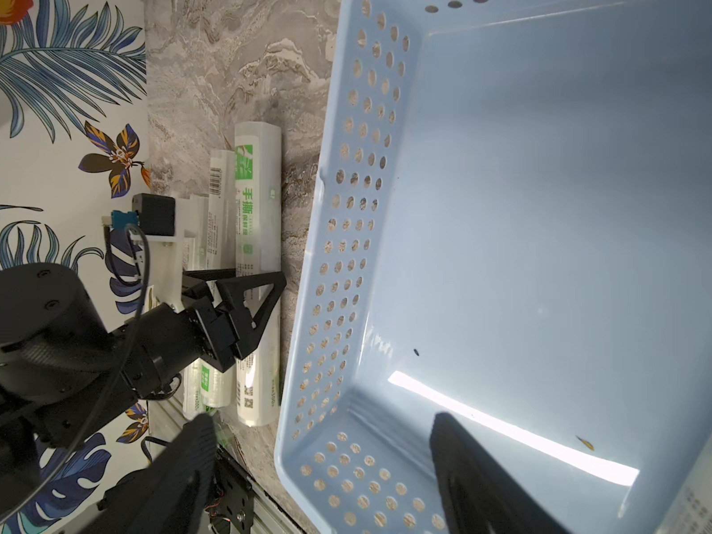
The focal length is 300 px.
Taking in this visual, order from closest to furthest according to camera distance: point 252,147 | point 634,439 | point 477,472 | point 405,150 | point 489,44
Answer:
point 477,472, point 634,439, point 489,44, point 405,150, point 252,147

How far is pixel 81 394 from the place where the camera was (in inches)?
7.72

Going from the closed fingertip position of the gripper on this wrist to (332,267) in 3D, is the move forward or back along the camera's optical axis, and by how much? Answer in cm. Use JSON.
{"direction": "forward", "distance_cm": 11.1}

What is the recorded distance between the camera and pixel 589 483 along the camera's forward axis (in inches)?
7.50

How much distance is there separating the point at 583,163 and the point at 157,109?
61.0cm

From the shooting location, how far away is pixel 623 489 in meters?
0.182

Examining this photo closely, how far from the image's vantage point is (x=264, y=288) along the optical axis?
0.993 ft

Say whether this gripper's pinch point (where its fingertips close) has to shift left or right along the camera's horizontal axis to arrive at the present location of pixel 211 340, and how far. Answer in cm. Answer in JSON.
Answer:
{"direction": "left", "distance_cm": 11.7}

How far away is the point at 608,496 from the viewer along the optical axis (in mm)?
186

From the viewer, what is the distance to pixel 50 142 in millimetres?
484

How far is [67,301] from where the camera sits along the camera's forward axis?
0.167m

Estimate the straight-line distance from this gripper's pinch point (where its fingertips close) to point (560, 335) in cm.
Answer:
16.1

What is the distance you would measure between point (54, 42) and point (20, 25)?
1.73 inches

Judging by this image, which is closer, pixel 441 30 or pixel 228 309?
pixel 441 30

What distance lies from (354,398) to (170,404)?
46.1 centimetres

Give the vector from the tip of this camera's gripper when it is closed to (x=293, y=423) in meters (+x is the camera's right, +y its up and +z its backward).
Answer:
(-0.039, -0.061, -0.128)

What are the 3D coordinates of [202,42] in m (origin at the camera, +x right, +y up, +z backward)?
(-0.214, 0.291, -0.389)

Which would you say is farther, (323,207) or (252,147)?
(252,147)

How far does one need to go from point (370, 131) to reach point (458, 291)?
0.121 meters

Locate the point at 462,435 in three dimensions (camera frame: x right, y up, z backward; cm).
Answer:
(2.8, -4.2, -8.5)

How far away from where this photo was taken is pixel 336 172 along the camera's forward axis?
0.610ft

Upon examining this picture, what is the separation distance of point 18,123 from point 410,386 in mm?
728

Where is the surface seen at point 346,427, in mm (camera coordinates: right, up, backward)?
(-11, -138, -279)

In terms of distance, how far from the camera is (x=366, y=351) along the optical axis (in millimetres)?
271

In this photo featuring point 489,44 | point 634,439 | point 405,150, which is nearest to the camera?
point 634,439

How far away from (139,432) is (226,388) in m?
0.446

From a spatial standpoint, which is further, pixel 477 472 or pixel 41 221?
pixel 41 221
